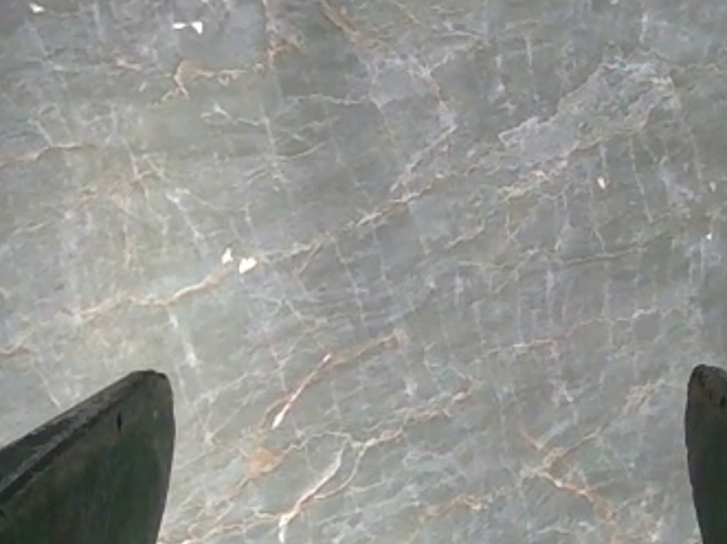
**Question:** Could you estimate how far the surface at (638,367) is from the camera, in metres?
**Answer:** Around 0.439m.

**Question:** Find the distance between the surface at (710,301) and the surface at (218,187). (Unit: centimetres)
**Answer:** That's roughly 26.3cm.

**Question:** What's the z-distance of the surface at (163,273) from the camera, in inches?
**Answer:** I'd say 12.3in.

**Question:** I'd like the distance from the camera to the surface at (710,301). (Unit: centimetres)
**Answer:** Close to 45.5cm.

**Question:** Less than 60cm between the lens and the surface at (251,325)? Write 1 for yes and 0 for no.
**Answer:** 1

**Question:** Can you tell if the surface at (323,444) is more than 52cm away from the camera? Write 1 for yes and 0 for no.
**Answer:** 0

